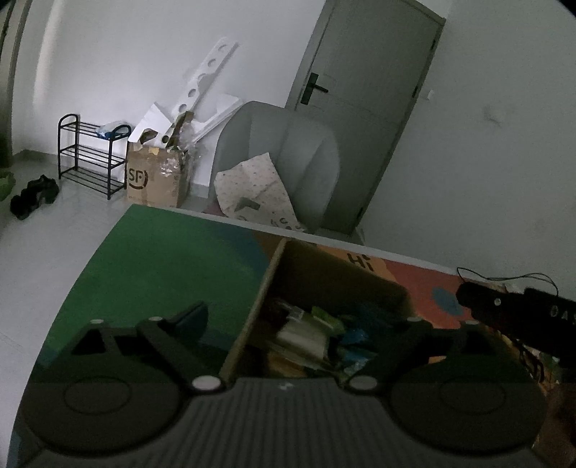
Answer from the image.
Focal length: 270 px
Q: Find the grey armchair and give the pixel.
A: [284, 155]
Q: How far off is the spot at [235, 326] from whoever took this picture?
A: about 11.3 inches
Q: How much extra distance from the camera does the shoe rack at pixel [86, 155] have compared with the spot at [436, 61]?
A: about 9.1 inches
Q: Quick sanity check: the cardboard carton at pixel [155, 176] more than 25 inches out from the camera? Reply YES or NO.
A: YES
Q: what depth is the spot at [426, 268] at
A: about 22.6 inches
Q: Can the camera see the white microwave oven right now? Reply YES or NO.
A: NO
